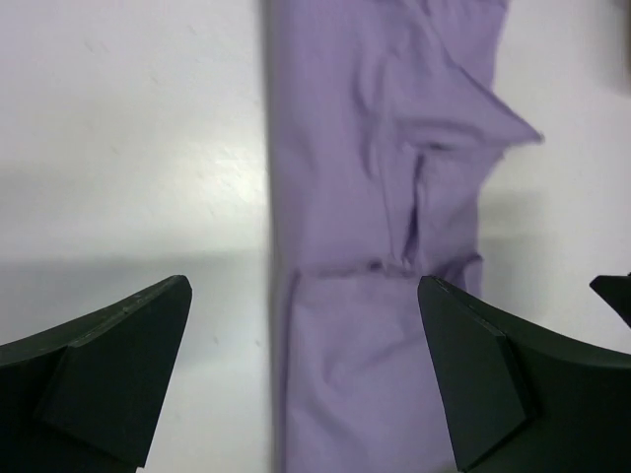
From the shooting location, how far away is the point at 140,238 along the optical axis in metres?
0.235

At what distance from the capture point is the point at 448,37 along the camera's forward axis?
0.322 metres

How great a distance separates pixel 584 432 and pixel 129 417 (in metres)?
0.105

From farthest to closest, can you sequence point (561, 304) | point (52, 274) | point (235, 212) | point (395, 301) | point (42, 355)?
point (561, 304)
point (395, 301)
point (235, 212)
point (52, 274)
point (42, 355)

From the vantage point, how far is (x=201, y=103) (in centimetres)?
24.2

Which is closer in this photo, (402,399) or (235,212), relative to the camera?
(235,212)

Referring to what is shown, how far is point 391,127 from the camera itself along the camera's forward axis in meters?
0.303

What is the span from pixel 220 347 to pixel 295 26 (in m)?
0.226

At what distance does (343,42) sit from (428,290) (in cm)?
21.4

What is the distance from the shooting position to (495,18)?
34.4cm

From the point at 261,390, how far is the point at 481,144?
284 mm

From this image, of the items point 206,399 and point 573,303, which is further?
point 573,303

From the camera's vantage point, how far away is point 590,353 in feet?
0.233

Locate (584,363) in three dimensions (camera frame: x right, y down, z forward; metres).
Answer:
(0.043, 0.020, 0.062)

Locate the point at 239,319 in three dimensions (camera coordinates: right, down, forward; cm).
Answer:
(-5.5, 5.4, 26.9)

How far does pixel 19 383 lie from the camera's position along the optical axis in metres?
0.066

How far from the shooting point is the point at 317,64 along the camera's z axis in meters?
0.271

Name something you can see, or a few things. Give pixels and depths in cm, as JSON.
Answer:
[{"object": "purple shirt", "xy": [375, 197], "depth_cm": 30.3}]
